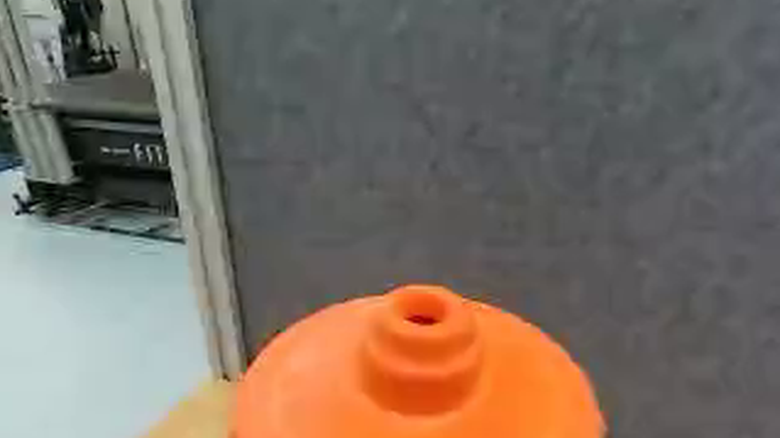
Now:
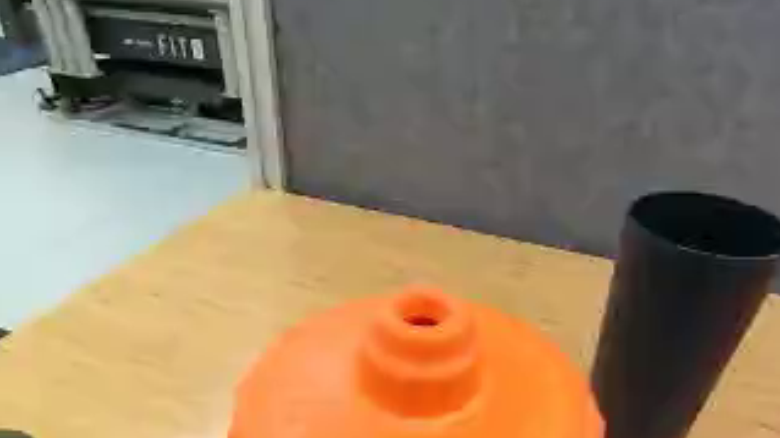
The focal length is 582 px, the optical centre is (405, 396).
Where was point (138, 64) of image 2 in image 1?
[115, 170]
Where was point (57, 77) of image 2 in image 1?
[33, 184]
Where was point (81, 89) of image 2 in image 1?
[58, 194]
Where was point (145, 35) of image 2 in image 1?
[122, 144]
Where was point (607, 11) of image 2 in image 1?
[580, 237]
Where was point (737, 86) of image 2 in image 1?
[723, 312]
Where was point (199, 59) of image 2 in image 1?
hidden
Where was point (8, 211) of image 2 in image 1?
out of view
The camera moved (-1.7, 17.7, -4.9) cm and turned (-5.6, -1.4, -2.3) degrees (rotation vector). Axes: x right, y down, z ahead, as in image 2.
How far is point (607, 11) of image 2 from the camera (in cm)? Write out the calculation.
In image 1: (580, 237)
Lens distortion: small
Without the rotation = (580, 237) rotated by (5.6, 1.4, 2.3) degrees = (609, 180)
Parallax in y = 180 − 11 = 169 px
Pixels from centre = 180 − 396 = -216 px
Depth = (focal length × move down − pixels from centre × move ahead) ÷ parallax = (582 × 17.7 − (-216) × (-4.9)) ÷ 169 = (10301.4 − 1058.4) ÷ 169 = 9243 ÷ 169 = 54.7 cm
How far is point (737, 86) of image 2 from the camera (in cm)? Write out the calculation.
In image 1: (723, 312)
Lens distortion: small
Without the rotation = (723, 312) rotated by (5.6, 1.4, 2.3) degrees = (752, 265)
Parallax in y = 265 − 86 = 179 px
Pixels from centre = 265 − 396 = -131 px
Depth = (focal length × move down − pixels from centre × move ahead) ÷ parallax = (582 × 17.7 − (-131) × (-4.9)) ÷ 179 = (10301.4 − 641.9) ÷ 179 = 9659.5 ÷ 179 = 54.0 cm
